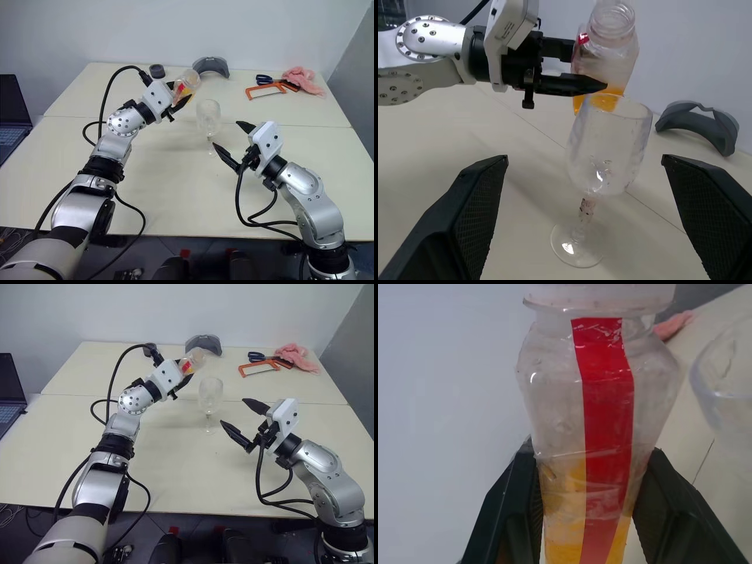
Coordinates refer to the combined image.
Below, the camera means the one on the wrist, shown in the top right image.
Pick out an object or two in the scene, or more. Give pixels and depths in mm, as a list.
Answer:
- bottle (608,50): 222 mm

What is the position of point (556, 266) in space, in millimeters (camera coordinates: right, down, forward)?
(-8, 132, 242)

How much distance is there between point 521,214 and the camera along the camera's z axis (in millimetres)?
293

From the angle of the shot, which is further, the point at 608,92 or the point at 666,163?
the point at 608,92

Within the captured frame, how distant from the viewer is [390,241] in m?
0.236

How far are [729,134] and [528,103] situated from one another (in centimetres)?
46.5

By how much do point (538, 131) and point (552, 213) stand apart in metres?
0.225

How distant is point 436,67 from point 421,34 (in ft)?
0.111

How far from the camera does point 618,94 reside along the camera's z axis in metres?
0.263

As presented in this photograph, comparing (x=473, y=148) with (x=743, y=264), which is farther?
(x=473, y=148)

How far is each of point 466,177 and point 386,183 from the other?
1.002 ft

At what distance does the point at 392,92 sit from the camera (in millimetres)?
234

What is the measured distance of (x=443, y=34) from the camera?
0.747 feet

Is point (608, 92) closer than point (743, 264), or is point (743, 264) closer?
point (743, 264)

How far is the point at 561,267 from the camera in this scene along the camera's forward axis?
242 mm

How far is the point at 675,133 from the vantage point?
59.1cm

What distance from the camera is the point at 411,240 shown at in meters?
0.054

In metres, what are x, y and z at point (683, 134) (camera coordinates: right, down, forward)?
(0.312, -0.020, 0.599)
